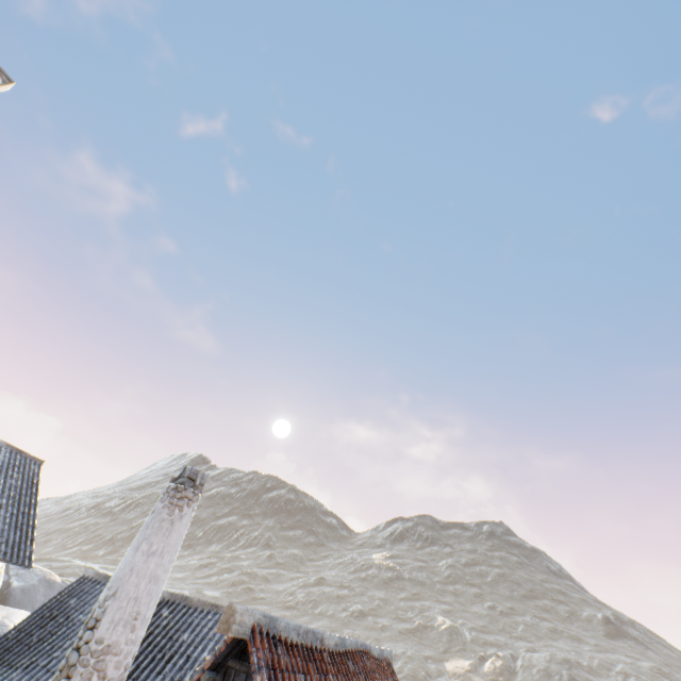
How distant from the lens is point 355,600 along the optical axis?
57656mm

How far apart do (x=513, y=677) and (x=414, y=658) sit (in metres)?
11.9

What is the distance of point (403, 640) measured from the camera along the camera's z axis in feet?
154

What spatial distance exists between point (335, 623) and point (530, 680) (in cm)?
2486

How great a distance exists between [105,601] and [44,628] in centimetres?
477

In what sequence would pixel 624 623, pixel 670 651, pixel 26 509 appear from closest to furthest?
pixel 26 509 < pixel 624 623 < pixel 670 651

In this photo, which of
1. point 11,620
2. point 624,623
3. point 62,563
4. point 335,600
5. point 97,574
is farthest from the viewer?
point 624,623

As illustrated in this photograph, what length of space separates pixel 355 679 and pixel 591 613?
9071 cm

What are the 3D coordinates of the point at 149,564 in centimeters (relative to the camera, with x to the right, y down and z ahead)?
(-337, 395, 601)

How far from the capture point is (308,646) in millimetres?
5879

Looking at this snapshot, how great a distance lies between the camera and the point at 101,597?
5719 millimetres

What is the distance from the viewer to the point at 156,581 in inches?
236

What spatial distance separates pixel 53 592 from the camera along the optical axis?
28.0m

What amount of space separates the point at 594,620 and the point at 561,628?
12044mm

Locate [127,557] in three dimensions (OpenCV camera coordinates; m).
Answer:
(-3.81, 3.87, 6.09)

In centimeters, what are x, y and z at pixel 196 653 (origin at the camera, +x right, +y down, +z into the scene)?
(-292, 636, 691)

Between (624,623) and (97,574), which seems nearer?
(97,574)

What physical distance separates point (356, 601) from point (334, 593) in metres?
4.40

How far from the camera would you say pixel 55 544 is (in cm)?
7888

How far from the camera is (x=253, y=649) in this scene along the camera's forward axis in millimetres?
4520

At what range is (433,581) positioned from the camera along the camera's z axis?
7144 cm

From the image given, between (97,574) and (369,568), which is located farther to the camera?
(369,568)

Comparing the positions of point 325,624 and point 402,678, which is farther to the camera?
point 325,624
